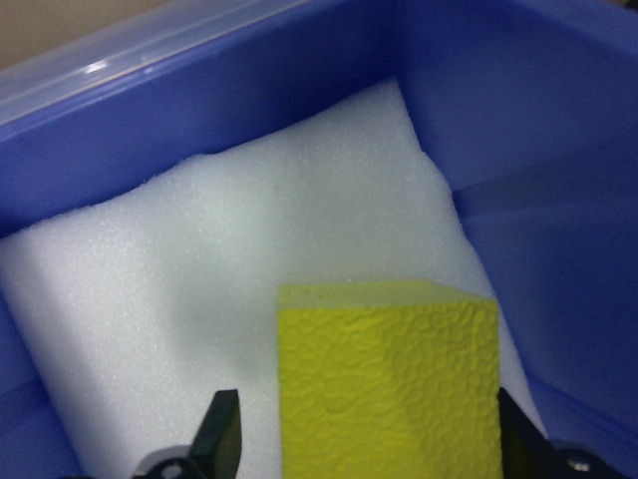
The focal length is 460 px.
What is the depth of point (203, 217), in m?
0.17
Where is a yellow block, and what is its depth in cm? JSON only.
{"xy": [390, 389], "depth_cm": 12.0}
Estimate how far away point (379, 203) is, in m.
0.18
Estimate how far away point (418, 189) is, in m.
0.18
